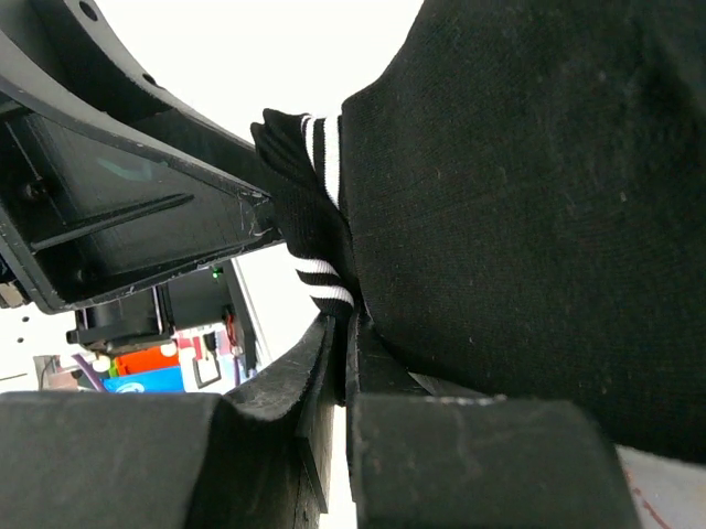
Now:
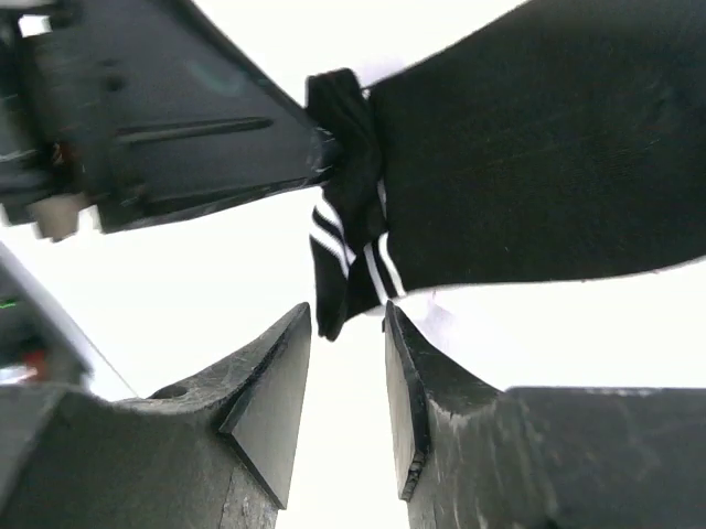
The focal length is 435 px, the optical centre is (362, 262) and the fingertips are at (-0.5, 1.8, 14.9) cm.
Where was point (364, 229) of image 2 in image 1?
[347, 272]
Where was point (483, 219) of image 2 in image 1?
[446, 288]
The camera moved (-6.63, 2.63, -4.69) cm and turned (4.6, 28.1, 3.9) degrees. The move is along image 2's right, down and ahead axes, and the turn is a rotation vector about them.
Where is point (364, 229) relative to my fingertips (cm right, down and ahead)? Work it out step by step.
In image 1: (347, 272)
Lens distortion: small
With the camera's turn undone = (347, 272) rotated by (-4.6, -28.1, -3.9) degrees = (112, 321)
Disparity in x = 112 - 364 = -252 px
Pixels from centre = 112 - 362 = -250 px
Depth = (focal length * move right - pixels from centre * move ahead) / disparity = (435 * (-6.63) - (-250) * (-4.69)) / (-252) = (-2884.05 - 1172.5) / (-252) = -4056.55 / (-252) = 16.1 cm
Right of the camera = (x - centre x) * depth / focal length = (364 - 362) * 16.1 / 435 = 0.1 cm
Down from the camera = (y - centre y) * depth / focal length = (229 - 262) * 16.1 / 435 = -1.2 cm
Offset = (right, down, depth) - fingertips = (0.1, -1.2, 16.1) - (-0.5, 1.8, 14.9) = (0.6, -3.0, 1.2) cm
Between the fingers? no
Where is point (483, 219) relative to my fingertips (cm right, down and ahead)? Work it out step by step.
In image 1: (446, 288)
Lens distortion: small
With the camera's turn undone = (446, 288) rotated by (-4.6, -28.1, -3.9) degrees = (230, 327)
Disparity in x = 230 - 483 = -253 px
Pixels from centre = 230 - 362 = -132 px
Depth = (focal length * move right - pixels from centre * move ahead) / disparity = (435 * (-6.63) - (-132) * (-4.69)) / (-253) = (-2884.05 - 619.08) / (-253) = -3503.13 / (-253) = 13.8 cm
Right of the camera = (x - centre x) * depth / focal length = (483 - 362) * 13.8 / 435 = 3.8 cm
Down from the camera = (y - centre y) * depth / focal length = (219 - 262) * 13.8 / 435 = -1.4 cm
Offset = (right, down, depth) - fingertips = (3.8, -1.4, 13.8) - (-0.5, 1.8, 14.9) = (4.3, -3.2, -1.1) cm
Between the fingers? no
